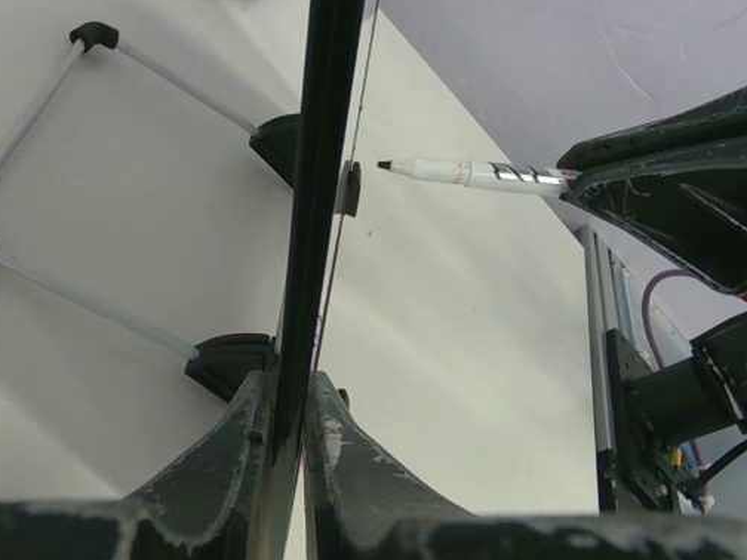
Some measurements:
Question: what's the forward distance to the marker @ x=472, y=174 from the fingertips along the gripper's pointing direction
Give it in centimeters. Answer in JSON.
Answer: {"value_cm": 10.8}

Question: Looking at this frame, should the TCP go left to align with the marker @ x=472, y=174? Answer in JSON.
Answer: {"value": false}

